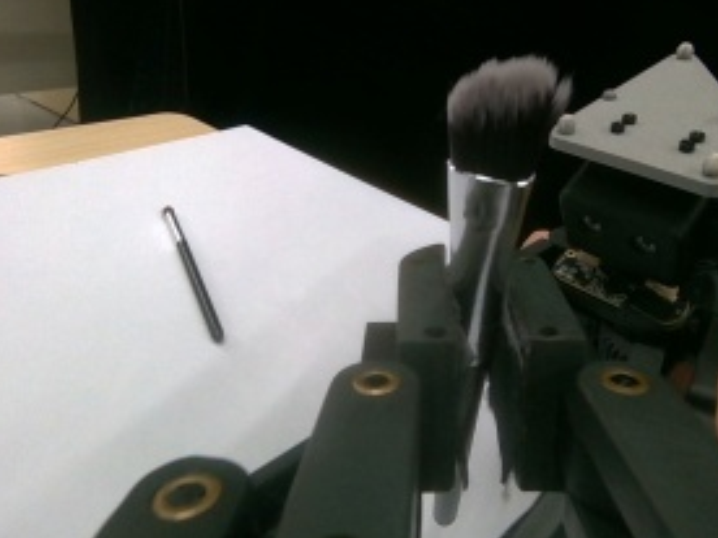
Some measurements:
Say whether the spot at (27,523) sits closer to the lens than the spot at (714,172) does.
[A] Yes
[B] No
B
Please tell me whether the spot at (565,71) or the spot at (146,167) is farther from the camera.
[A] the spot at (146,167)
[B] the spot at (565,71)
B
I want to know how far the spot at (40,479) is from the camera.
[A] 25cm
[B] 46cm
A
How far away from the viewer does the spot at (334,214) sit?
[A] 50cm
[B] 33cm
A
